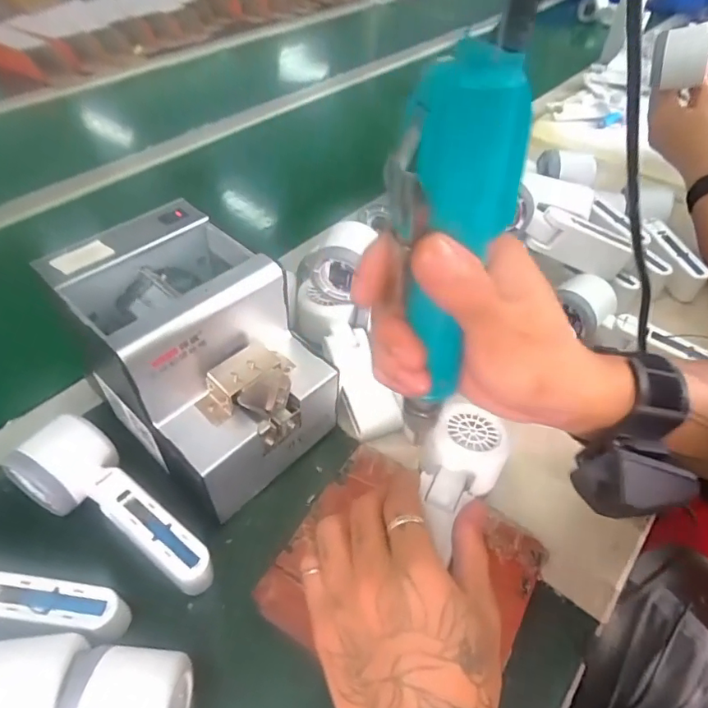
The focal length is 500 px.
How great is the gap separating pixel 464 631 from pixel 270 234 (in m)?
0.904

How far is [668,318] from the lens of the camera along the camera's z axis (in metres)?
0.543

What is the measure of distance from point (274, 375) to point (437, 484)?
0.132 metres

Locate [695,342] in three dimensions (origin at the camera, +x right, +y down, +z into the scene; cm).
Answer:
(30.2, -1.0, 44.1)

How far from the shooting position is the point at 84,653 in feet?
0.932

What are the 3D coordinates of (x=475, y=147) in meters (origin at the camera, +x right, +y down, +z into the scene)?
(0.044, -0.074, 0.178)

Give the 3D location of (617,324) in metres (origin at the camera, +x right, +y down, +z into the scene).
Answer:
(0.243, -0.028, 0.460)

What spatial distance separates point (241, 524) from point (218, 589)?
4.5 cm

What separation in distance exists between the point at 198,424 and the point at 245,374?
4.7cm

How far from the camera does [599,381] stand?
0.829ft

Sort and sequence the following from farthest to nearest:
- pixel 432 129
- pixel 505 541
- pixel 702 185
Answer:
pixel 702 185, pixel 505 541, pixel 432 129

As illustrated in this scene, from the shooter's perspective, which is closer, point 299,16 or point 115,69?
point 115,69

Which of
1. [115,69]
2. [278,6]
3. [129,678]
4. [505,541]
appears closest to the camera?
[129,678]

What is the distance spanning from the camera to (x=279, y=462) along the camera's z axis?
0.384 m

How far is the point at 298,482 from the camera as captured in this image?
39.0cm

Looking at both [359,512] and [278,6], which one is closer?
[359,512]

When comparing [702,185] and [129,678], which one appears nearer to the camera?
[129,678]

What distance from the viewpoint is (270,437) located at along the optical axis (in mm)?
344

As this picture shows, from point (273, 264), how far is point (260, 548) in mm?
205

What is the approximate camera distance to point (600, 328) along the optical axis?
1.546 ft

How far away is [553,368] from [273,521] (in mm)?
241

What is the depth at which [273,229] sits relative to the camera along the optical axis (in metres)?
1.024

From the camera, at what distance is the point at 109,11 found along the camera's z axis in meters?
1.062
